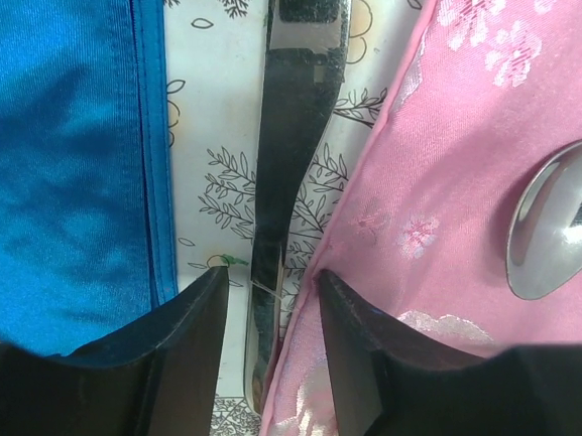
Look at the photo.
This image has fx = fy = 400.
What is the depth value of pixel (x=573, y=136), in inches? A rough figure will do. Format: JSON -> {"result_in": 5}
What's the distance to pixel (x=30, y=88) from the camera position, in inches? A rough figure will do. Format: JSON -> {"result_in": 5}
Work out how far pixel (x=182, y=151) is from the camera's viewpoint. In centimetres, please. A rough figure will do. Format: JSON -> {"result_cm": 13}
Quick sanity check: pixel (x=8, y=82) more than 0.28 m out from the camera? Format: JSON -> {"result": false}
